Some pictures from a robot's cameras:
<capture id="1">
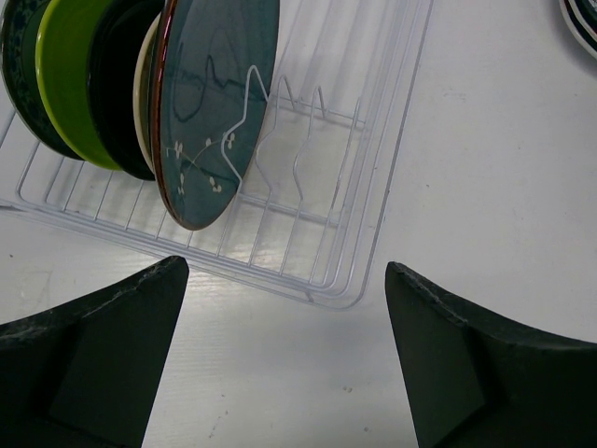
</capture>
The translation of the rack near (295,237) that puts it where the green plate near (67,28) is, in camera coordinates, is 6.0 inches left, 5.7 inches up and 5.0 inches back.
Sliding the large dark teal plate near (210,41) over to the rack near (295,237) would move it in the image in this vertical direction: down.
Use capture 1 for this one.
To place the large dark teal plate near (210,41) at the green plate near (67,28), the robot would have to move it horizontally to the left in the image.
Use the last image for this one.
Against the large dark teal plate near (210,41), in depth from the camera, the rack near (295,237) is farther.
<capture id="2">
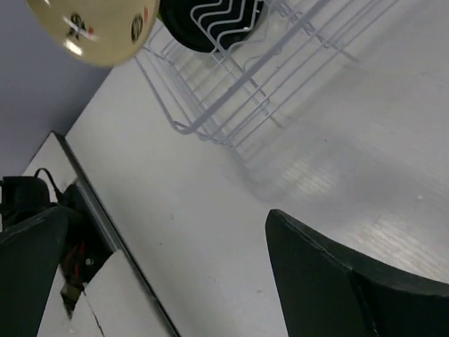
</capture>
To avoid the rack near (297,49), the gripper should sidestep left.
